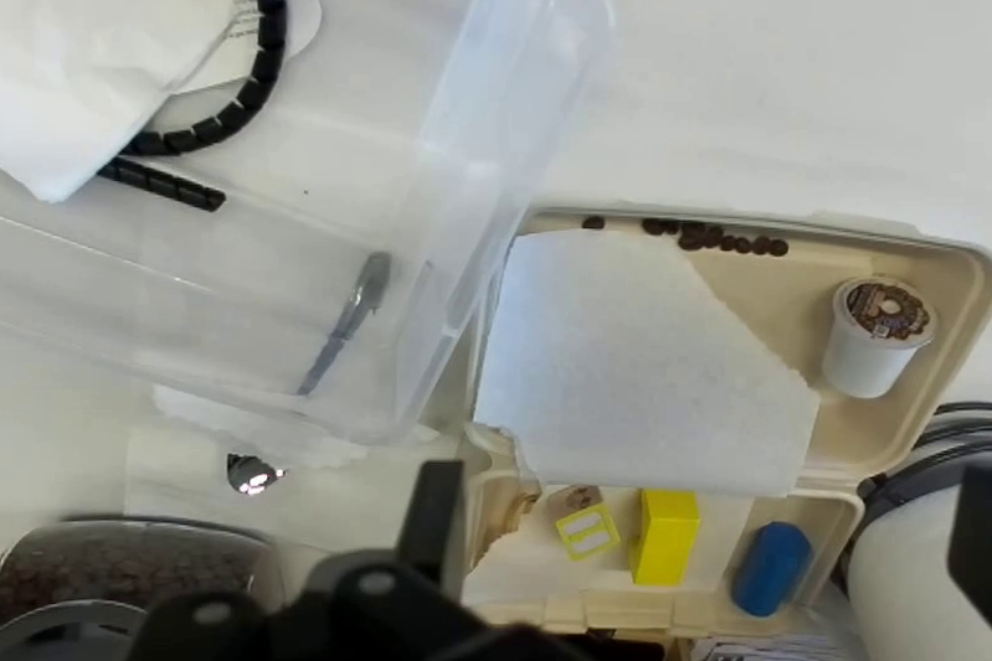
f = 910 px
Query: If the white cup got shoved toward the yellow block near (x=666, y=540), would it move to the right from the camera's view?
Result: No
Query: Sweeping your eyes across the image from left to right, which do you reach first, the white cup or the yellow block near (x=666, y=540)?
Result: The yellow block
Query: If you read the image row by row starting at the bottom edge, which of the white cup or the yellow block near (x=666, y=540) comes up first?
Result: The yellow block
